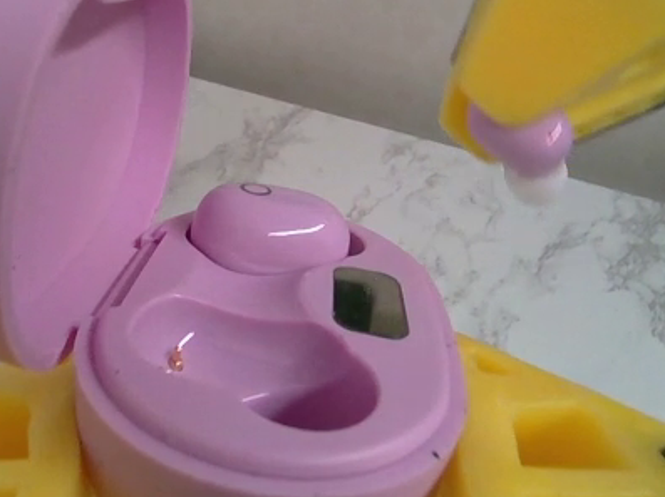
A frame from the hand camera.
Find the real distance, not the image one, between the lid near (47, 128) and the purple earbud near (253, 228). 2.7 cm
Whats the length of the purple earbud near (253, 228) 2.1 cm
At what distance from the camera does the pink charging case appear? 6.3 cm
